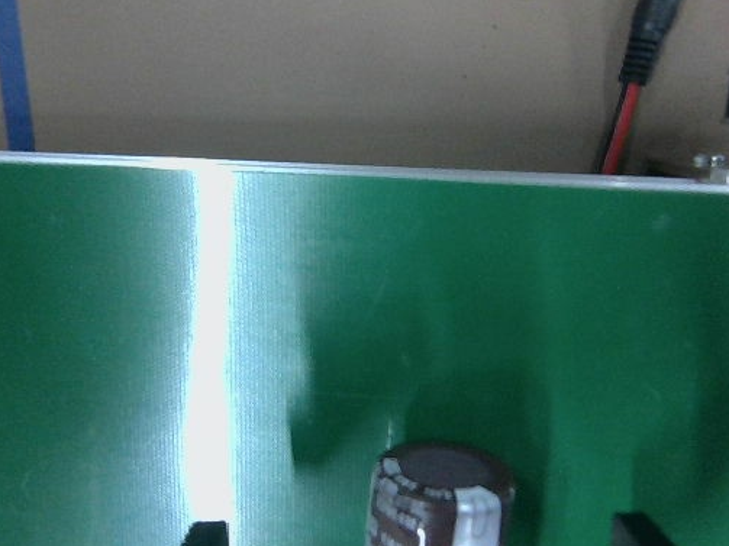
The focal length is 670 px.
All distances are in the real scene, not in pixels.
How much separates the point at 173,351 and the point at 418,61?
0.113m

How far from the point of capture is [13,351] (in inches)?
6.57

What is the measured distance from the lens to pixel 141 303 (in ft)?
0.523

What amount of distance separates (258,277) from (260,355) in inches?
0.73

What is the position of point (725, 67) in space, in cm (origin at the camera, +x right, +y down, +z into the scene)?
(10.3, -5.9, 19.1)

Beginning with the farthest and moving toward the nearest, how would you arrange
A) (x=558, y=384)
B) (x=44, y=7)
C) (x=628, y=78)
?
(x=44, y=7) → (x=628, y=78) → (x=558, y=384)

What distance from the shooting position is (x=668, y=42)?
19.2cm

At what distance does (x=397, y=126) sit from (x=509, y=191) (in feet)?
0.252

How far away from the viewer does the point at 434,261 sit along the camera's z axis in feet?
0.480

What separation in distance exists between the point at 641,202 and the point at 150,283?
0.363 ft

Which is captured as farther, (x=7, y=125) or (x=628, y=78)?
(x=7, y=125)

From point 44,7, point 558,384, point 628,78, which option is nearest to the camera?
point 558,384

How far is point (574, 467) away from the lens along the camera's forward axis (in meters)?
0.149

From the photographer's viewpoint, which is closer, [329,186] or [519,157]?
[329,186]

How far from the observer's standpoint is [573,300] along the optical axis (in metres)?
0.143

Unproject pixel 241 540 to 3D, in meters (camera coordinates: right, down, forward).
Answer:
(-0.025, 0.054, 0.135)

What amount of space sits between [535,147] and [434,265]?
77 mm

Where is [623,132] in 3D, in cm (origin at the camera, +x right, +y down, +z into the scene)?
(7.5, -4.1, 19.4)

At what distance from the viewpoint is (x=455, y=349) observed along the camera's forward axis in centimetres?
14.9

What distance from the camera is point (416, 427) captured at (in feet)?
0.504

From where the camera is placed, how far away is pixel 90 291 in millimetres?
161

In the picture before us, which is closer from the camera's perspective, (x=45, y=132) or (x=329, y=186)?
(x=329, y=186)

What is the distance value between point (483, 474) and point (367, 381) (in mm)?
33
